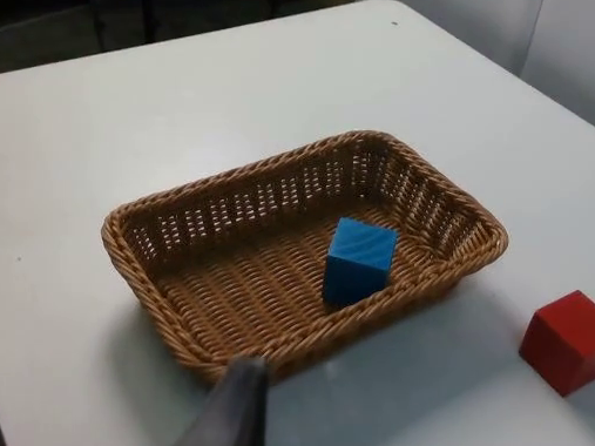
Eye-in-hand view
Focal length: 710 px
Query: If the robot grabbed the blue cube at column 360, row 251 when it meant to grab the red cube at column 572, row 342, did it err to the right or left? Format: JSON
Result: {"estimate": "left"}
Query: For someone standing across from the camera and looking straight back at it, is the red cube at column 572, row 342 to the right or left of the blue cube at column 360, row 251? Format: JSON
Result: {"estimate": "left"}
